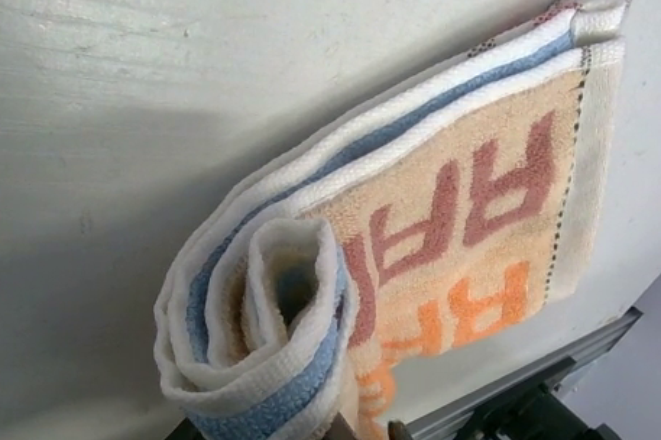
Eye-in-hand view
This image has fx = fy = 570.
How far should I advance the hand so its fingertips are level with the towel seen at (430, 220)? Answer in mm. Around 54 mm
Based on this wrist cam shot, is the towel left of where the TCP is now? Nope
